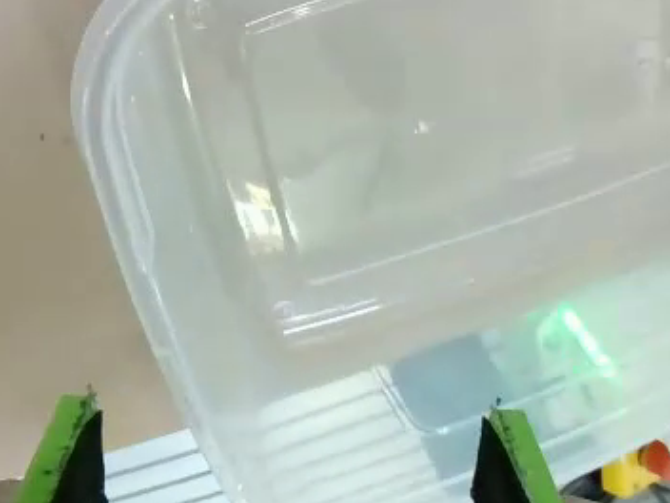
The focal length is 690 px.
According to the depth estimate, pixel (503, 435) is 13.2 centimeters from the camera.
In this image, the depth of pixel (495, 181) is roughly 28.8 centimeters.
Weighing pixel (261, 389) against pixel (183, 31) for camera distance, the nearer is pixel (183, 31).
